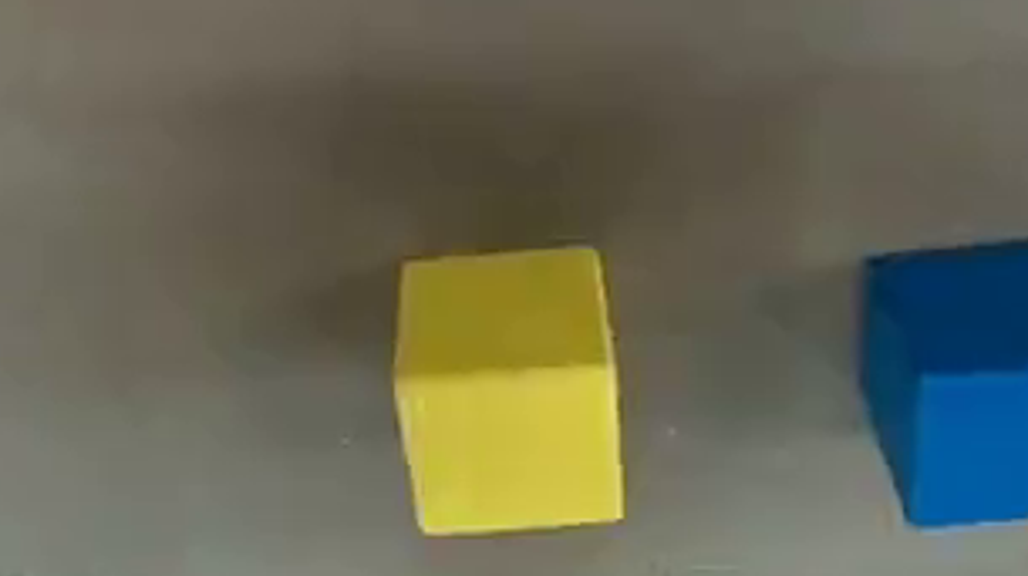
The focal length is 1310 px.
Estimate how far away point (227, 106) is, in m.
0.31
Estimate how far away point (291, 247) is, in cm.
32.8
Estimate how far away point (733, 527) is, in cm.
38.3
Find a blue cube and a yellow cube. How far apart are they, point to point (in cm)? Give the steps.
Blue cube: at (999, 365), depth ≈ 28.9 cm
Yellow cube: at (507, 345), depth ≈ 29.5 cm
Difference across the image ≈ 10.9 cm
Depth difference = 29.5 - 28.9 = 0.6 cm
Total distance = sqrt(difference across the image^2 + depth difference^2) = sqrt(10.9^2 + 0.6^2) = 10.9 cm
